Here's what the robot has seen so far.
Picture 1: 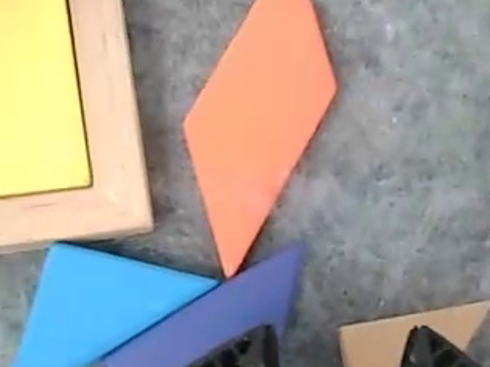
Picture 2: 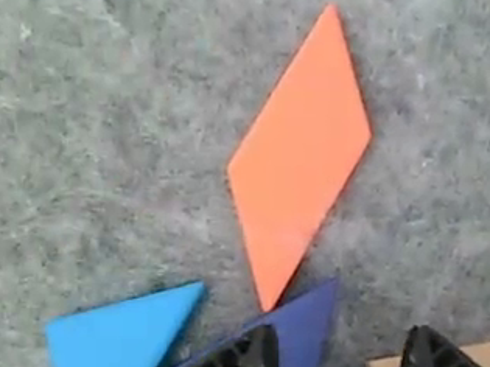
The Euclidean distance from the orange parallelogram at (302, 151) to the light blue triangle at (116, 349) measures 6.1 centimetres.
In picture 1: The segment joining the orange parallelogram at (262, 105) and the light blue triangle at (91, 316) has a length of 5.9 centimetres.
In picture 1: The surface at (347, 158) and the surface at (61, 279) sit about 6.7 centimetres from each other.
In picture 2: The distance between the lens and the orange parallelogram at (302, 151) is 16.7 centimetres.
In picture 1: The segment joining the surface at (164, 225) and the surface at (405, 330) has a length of 5.8 centimetres.
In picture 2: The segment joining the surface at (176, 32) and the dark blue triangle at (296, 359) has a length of 8.4 centimetres.
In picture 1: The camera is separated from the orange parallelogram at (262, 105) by 16.1 centimetres.
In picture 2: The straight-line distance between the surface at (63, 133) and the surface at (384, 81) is 7.8 centimetres.
